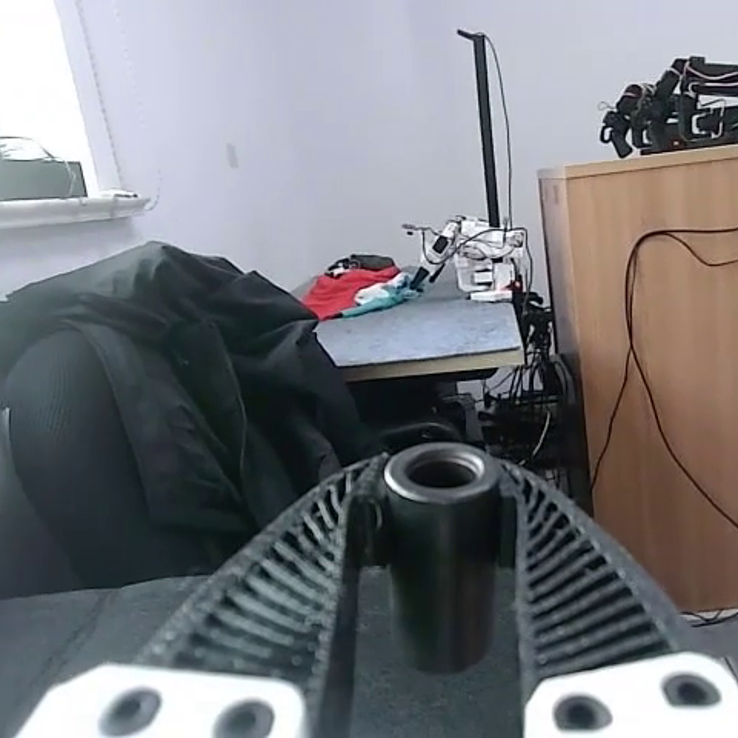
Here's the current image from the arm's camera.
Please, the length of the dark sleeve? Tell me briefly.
Measured along its longest side, the dark sleeve is about 4.3 cm.
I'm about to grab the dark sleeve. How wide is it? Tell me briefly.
The real-world width of the dark sleeve is close to 2.0 cm.
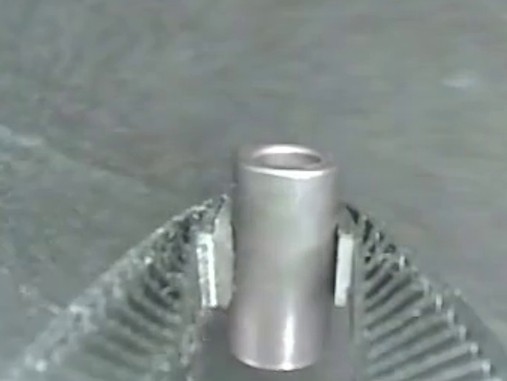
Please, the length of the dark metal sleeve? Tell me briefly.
Measured along its longest side, the dark metal sleeve is about 4.1 cm.
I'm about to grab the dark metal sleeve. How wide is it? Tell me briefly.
The real-world width of the dark metal sleeve is close to 1.7 cm.
